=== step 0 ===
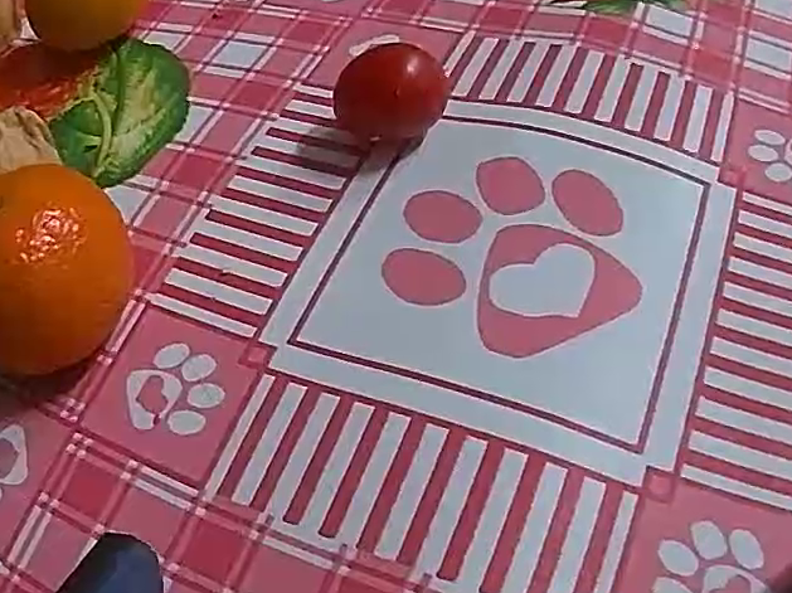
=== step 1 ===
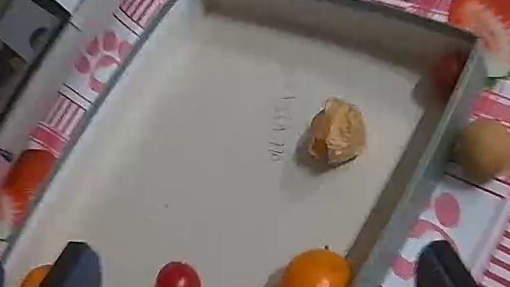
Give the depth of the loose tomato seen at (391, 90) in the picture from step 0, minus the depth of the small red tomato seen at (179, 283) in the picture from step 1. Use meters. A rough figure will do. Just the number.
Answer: -0.08
